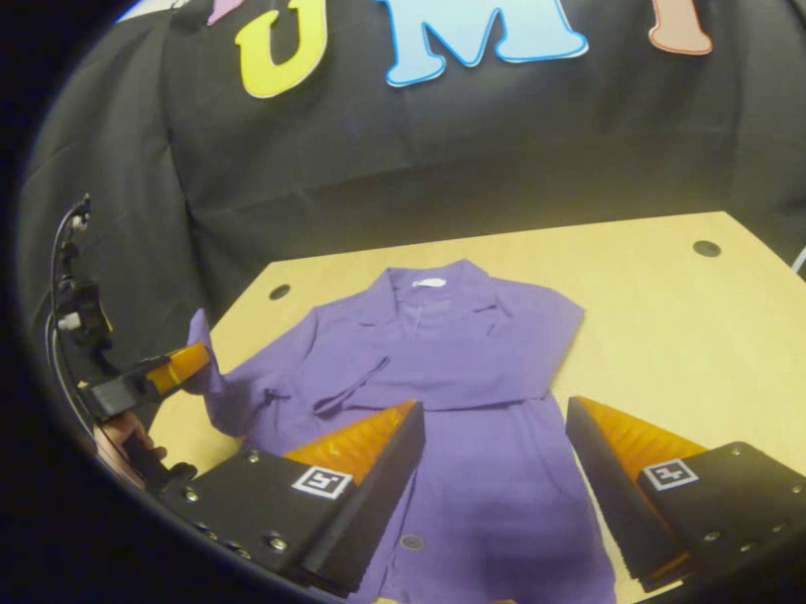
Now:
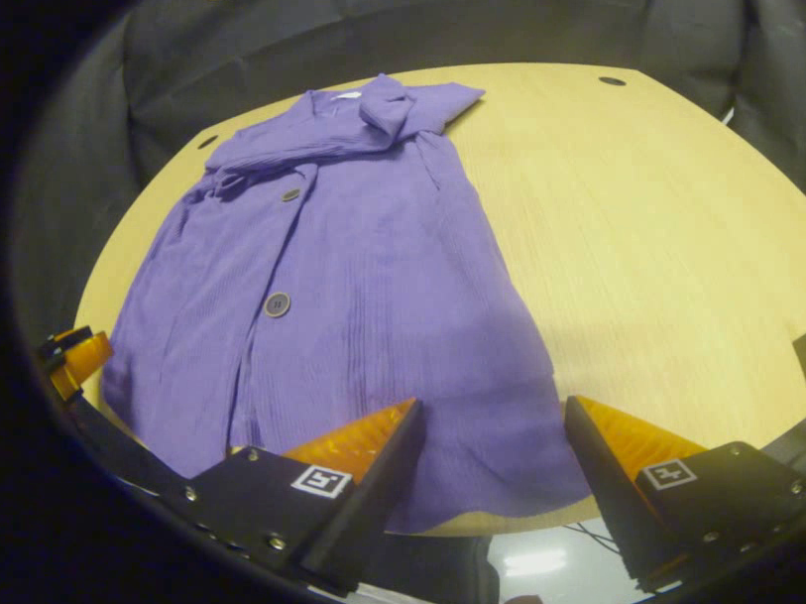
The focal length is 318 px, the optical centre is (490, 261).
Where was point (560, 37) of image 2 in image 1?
[651, 188]
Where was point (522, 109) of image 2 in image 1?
[626, 328]
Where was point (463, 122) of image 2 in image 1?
[565, 363]
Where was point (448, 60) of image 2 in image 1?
[534, 221]
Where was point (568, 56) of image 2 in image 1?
[658, 208]
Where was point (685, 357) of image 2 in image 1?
out of view
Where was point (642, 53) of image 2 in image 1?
[731, 190]
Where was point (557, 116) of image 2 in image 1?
[662, 339]
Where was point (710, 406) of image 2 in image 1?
out of view
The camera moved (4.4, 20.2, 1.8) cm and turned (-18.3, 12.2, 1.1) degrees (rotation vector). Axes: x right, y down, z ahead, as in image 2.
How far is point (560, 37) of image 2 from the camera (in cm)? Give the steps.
In image 1: (651, 188)
Lens distortion: too large to triangulate
Depth by eye ≈ 51.5 cm
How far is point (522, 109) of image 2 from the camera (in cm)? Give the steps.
In image 1: (626, 328)
Lens distortion: too large to triangulate
Depth by eye ≈ 38.6 cm
